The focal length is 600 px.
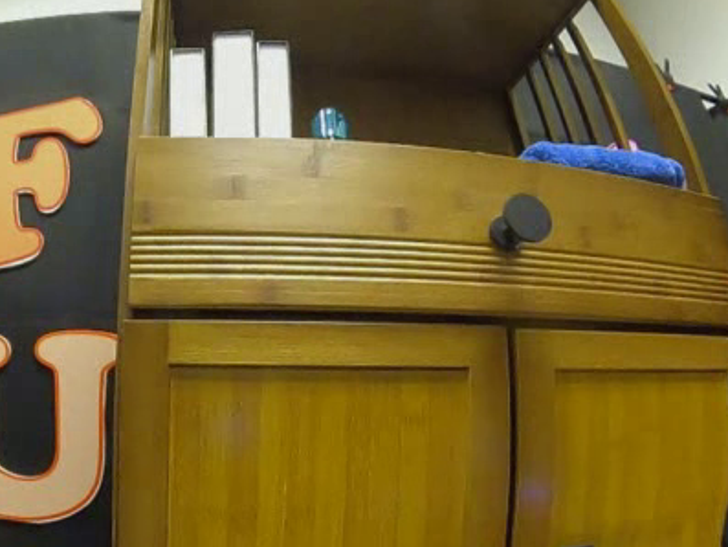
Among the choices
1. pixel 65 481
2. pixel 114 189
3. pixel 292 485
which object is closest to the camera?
pixel 292 485

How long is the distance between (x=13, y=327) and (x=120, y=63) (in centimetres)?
53.7

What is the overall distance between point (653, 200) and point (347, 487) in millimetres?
400

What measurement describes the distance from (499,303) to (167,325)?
0.770 feet

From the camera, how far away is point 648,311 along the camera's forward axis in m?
0.459

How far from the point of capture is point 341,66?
92.7 cm

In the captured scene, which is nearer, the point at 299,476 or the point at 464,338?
the point at 299,476

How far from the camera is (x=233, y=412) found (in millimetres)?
355

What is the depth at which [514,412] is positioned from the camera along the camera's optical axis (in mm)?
411

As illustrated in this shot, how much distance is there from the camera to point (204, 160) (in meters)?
0.412

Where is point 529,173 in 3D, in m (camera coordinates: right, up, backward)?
(0.141, 0.096, -0.473)

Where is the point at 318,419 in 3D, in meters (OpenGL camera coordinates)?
(-0.028, -0.106, -0.369)

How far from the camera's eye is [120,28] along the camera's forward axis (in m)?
0.910

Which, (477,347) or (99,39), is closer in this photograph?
(477,347)

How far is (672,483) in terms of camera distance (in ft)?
1.401

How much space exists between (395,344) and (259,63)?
347mm

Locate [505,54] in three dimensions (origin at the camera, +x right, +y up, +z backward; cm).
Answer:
(25.8, 41.2, -90.7)

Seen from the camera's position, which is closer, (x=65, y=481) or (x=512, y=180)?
(x=512, y=180)

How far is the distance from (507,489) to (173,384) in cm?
25.1

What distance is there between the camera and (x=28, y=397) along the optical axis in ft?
2.212

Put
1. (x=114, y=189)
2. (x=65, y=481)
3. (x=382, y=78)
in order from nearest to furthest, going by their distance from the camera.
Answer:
1. (x=65, y=481)
2. (x=114, y=189)
3. (x=382, y=78)

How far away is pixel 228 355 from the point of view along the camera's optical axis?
36.2 centimetres

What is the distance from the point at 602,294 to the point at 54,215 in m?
0.709
